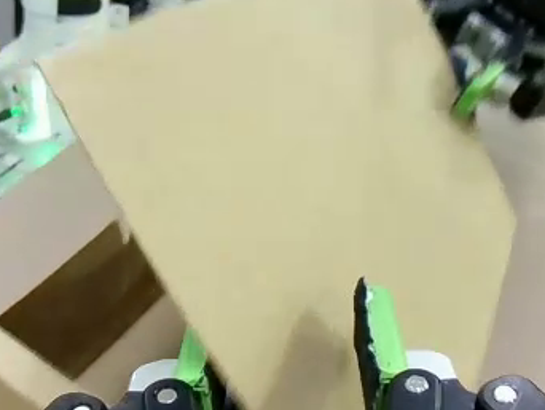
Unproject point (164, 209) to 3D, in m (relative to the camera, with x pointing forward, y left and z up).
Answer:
(0.118, 0.022, -0.001)

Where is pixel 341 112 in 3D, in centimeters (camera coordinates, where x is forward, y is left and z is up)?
(20.9, -2.5, 3.4)

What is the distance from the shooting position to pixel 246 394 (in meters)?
0.122

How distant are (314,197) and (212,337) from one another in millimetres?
57

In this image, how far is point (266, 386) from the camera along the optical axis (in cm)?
12.8

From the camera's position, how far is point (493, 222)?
30.9cm

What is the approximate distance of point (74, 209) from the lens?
16.36 inches

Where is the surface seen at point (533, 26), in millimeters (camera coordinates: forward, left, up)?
(340, -171, 114)

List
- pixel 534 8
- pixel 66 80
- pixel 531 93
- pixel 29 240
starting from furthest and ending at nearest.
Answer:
pixel 29 240 → pixel 534 8 → pixel 531 93 → pixel 66 80

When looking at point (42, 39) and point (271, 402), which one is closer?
point (271, 402)

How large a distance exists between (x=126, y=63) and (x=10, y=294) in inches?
10.51

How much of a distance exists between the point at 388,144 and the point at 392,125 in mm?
13

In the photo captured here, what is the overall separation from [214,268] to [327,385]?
0.048 meters

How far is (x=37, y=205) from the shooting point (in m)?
0.410

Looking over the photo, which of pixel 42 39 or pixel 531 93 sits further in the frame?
pixel 42 39

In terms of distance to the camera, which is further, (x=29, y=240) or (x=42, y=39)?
(x=42, y=39)

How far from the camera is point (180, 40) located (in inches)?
5.32

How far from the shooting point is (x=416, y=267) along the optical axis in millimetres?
225

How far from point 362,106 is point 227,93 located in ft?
0.311

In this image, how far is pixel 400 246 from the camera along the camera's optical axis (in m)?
0.219

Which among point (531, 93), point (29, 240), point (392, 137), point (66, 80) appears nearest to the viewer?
point (66, 80)

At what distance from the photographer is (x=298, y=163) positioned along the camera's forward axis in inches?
6.22

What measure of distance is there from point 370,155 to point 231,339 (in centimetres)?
11.6
